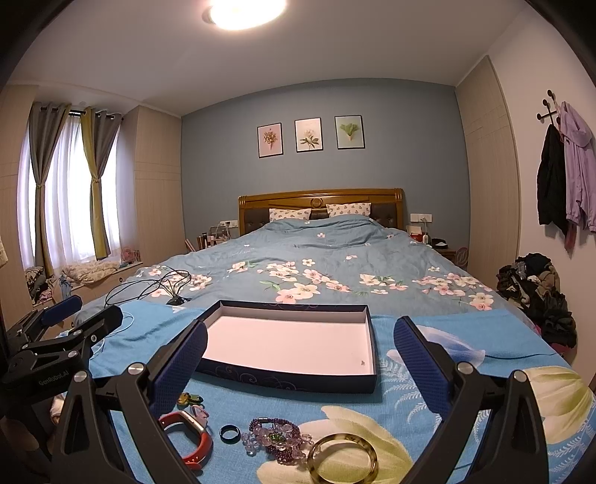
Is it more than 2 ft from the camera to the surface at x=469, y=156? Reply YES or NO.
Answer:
YES
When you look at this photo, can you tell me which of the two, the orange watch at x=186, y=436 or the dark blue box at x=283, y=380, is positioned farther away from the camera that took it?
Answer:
Farther: the dark blue box
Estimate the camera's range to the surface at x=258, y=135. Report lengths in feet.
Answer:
That's 7.8 ft.
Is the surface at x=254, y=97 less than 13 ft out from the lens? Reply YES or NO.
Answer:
YES
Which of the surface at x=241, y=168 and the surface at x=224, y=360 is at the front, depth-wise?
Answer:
the surface at x=224, y=360
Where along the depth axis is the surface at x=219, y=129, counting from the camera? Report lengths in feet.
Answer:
Depth: 8.0 ft.
